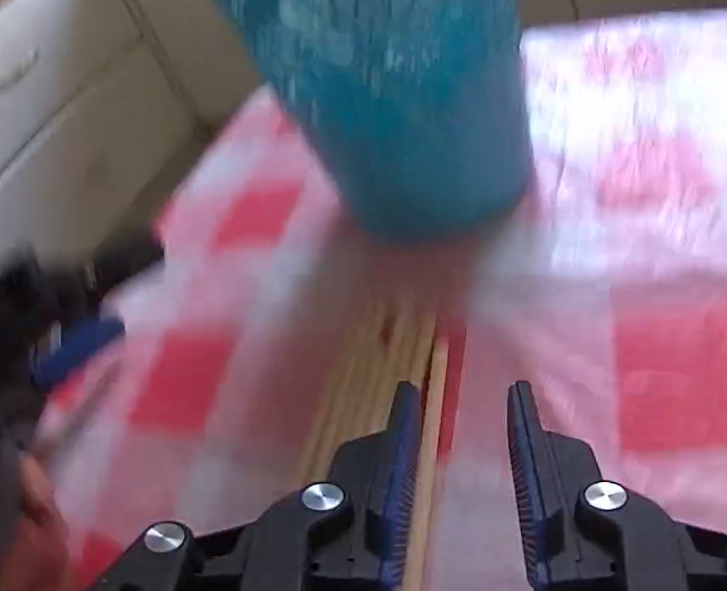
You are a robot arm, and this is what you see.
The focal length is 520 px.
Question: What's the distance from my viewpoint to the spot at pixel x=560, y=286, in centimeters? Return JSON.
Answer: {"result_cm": 19.4}

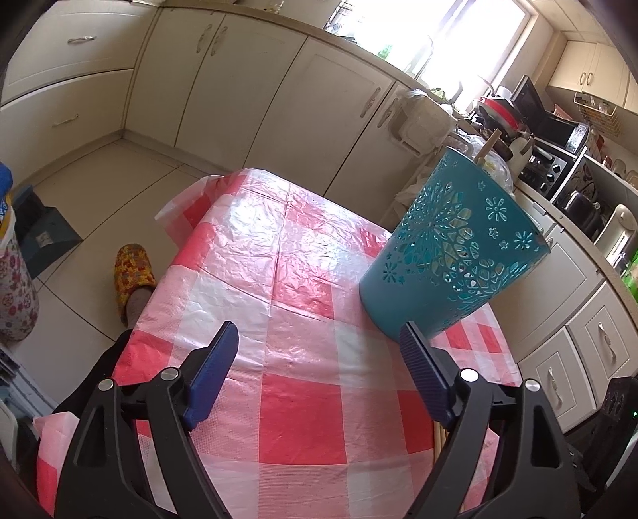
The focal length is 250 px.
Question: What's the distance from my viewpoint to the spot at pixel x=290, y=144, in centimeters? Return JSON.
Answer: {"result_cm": 91.8}

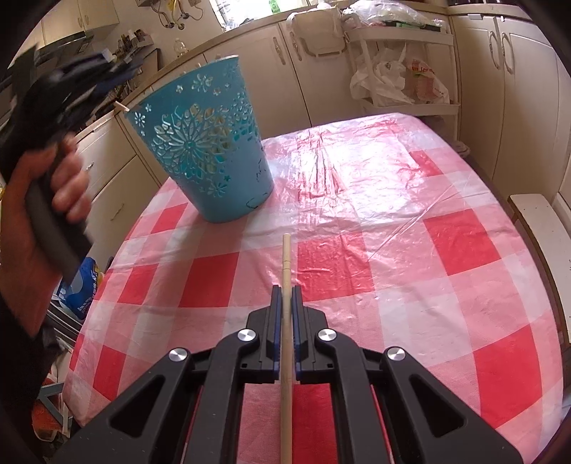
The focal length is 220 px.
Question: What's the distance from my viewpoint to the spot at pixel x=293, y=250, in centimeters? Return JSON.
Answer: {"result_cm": 18.4}

